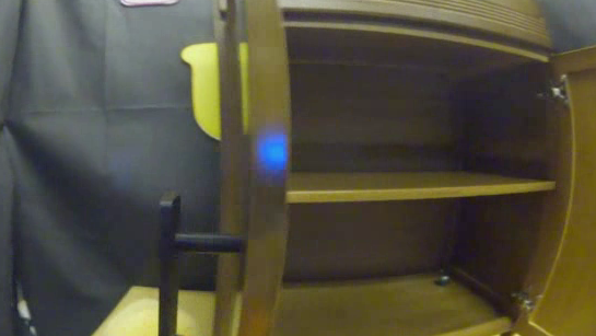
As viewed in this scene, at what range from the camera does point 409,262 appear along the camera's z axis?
3.035 feet

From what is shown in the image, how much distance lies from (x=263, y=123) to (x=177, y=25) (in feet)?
3.159

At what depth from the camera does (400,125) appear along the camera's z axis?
2.751ft

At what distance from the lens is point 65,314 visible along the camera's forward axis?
812 mm

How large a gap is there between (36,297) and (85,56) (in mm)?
861

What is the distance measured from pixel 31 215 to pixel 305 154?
77.2 cm

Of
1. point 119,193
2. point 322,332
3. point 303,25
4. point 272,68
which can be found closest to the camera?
point 272,68

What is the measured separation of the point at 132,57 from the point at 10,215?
0.644 metres

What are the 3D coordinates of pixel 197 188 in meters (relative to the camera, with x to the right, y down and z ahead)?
(-0.272, 0.065, 0.921)

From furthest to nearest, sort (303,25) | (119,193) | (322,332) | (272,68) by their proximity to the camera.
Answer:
(119,193) > (322,332) > (303,25) > (272,68)

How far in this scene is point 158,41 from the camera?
89.8cm

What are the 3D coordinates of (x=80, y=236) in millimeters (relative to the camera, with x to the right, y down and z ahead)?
(-597, 231, 826)

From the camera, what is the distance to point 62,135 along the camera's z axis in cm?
79.6

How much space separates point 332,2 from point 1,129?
0.914 metres

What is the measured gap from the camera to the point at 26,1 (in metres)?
0.706

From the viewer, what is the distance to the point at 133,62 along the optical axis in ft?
2.862

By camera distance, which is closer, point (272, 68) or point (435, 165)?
point (272, 68)

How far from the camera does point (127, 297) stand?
30.89 inches

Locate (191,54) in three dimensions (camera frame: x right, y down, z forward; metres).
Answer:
(-0.266, -0.351, 0.870)

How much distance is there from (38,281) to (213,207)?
59.5 cm

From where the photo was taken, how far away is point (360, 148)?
808 millimetres
